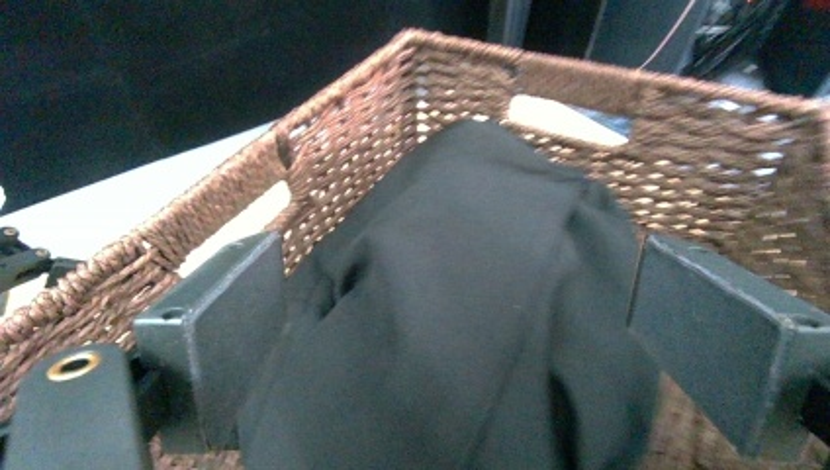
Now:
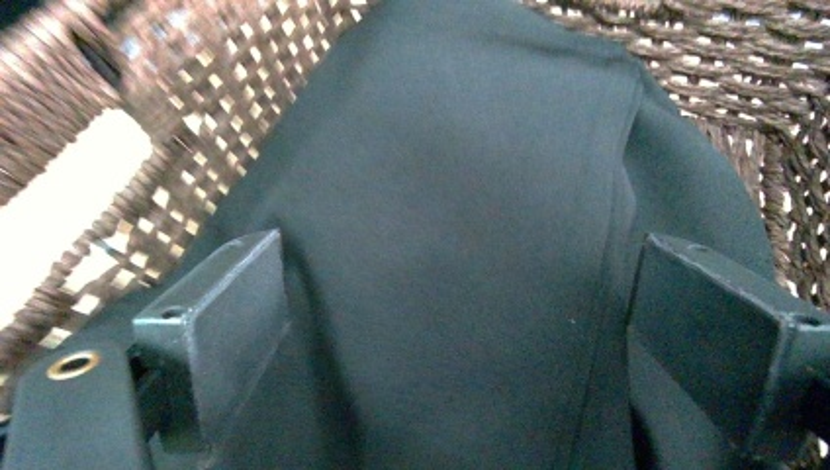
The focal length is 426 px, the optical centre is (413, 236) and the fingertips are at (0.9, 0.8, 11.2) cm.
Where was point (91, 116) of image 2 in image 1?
[272, 181]
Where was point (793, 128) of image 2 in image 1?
[733, 243]
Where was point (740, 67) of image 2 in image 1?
[687, 195]
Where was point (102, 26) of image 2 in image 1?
[289, 135]
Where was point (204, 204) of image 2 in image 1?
[307, 245]
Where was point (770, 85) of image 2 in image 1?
[709, 209]
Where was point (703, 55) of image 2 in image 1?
[660, 185]
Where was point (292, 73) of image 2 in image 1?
[374, 171]
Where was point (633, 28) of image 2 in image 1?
[608, 163]
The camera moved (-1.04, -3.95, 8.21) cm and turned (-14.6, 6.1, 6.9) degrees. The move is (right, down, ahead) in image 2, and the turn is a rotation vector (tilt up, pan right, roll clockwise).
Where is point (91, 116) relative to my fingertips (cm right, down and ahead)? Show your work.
Match in image 1: (272, 181)
Lens distortion: small
Corrected for the turn = (272, 181) rotated by (14.6, -6.1, -6.9) degrees = (195, 82)
Disparity in x = 195 - 91 = 104 px
Pixels from centre = 195 - 413 = -218 px
Depth = (focal length * move right - pixels from centre * move ahead) / disparity = (426 * (-1.04) - (-218) * 8.21) / 104 = (-443.04 - (-1789.78)) / 104 = 1346.74 / 104 = 12.9 cm
Right of the camera = (x - centre x) * depth / focal length = (91 - 413) * 12.9 / 426 = -9.8 cm
Down from the camera = (y - centre y) * depth / focal length = (116 - 236) * 12.9 / 426 = -3.6 cm
Offset = (right, down, depth) - fingertips = (-9.8, -3.6, 12.9) - (0.9, 0.8, 11.2) = (-10.7, -4.4, 1.7) cm
Between the fingers? no
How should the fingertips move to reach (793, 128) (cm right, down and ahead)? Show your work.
Match in image 1: (733, 243)
Lens distortion: small
Corrected for the turn = (733, 243) rotated by (14.6, -6.1, -6.9) degrees = (670, 101)
Disparity in x = 670 - 793 = -123 px
Pixels from centre = 670 - 413 = 257 px
Depth = (focal length * move right - pixels from centre * move ahead) / disparity = (426 * (-1.04) - 257 * 8.21) / (-123) = (-443.04 - 2109.97) / (-123) = -2553.01 / (-123) = 20.8 cm
Right of the camera ~ 18.8 cm
Down from the camera ~ -5.3 cm
Offset = (right, down, depth) - fingertips = (18.8, -5.3, 20.8) - (0.9, 0.8, 11.2) = (17.9, -6.1, 9.6) cm
Between the fingers? no
